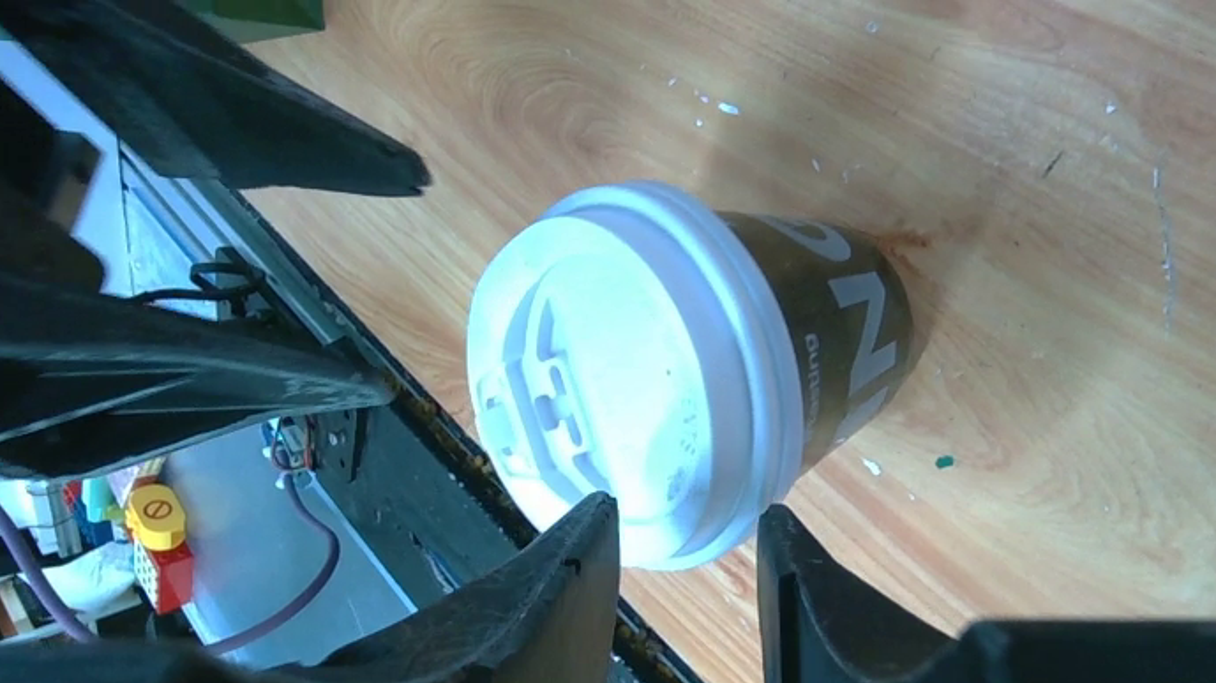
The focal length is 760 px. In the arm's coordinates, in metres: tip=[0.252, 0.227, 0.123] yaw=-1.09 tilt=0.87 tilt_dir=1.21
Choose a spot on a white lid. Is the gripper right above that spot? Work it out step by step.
White lid: pixel (632, 378)
Going straight down, the gripper lands at: (690, 508)
Gap right in the image ≈ -0.016 m
Gap up in the image ≈ 0.024 m
Image right, in the arm's axes = (cos(yaw), sin(yaw)) = (cos(-1.09), sin(-1.09)) = (0.462, -0.887)
Image up, in the arm's axes = (-sin(yaw), cos(yaw)) = (0.887, 0.462)
Move = gap right × image right + gap up × image up = -0.016 × (0.462, -0.887) + 0.024 × (0.887, 0.462) = (0.014, 0.025) m
New position = tip + move = (0.252, 0.227) + (0.014, 0.025) = (0.266, 0.252) m
Length of the move = √(0.014² + 0.025²) = 0.029 m
Lined up (within 0.02 m)? 0.029 ≥ 0.02, so no
